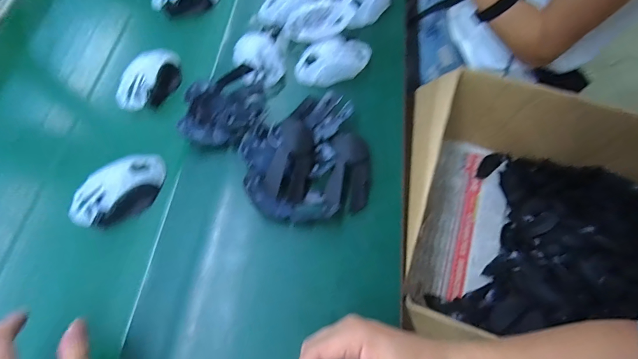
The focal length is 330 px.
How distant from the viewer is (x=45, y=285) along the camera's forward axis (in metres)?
0.62

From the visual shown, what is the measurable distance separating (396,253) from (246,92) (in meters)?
0.31

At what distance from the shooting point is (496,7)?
22.10 inches

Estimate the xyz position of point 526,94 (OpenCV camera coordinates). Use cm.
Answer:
(35.2, -14.4, 56.0)

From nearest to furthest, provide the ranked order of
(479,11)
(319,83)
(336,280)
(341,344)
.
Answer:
(341,344)
(336,280)
(319,83)
(479,11)

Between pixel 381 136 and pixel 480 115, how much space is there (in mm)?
294

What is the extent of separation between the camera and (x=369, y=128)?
18.64 inches

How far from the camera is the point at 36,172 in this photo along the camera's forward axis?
2.109ft

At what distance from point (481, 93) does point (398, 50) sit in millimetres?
190

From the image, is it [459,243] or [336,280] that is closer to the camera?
[336,280]

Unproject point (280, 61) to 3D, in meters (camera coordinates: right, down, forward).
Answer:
(-0.060, -0.182, 0.511)

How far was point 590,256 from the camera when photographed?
551mm

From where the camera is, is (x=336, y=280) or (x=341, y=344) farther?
(x=336, y=280)

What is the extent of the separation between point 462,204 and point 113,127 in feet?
2.57

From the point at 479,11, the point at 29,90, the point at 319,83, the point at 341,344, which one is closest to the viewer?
the point at 341,344

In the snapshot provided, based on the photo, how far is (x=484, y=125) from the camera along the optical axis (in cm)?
65.8

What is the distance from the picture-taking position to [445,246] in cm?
62.7

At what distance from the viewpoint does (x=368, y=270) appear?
1.297 feet

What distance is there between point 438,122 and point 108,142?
70.5 cm

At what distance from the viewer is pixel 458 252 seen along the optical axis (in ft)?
2.04

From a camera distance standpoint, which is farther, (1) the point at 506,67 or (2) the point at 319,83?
(1) the point at 506,67

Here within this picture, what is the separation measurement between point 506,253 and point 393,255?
1.050 ft

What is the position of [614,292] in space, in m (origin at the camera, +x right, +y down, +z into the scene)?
(0.462, 0.176, 0.516)
